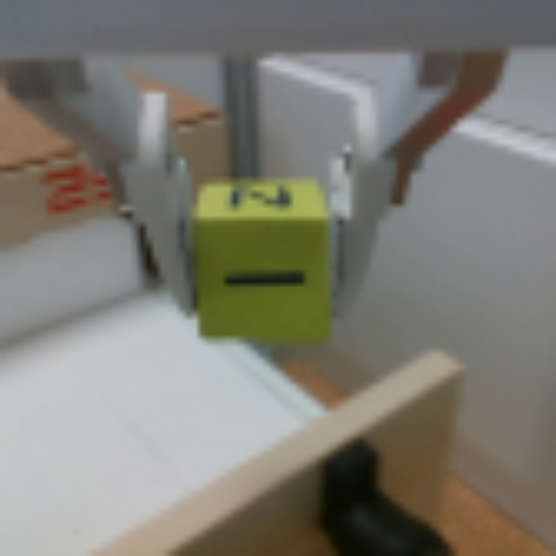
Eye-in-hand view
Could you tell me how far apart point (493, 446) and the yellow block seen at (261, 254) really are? 29.1 centimeters.
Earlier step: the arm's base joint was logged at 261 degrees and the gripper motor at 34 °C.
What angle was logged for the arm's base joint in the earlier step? The base joint was logged at 261 degrees.
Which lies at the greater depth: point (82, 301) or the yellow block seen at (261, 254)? Point (82, 301).
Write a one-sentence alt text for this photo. A robot gripper holds a yellow-green cube with black markings above a white surface edged by a wooden board.
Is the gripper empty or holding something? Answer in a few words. Holding something
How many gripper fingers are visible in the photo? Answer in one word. Two
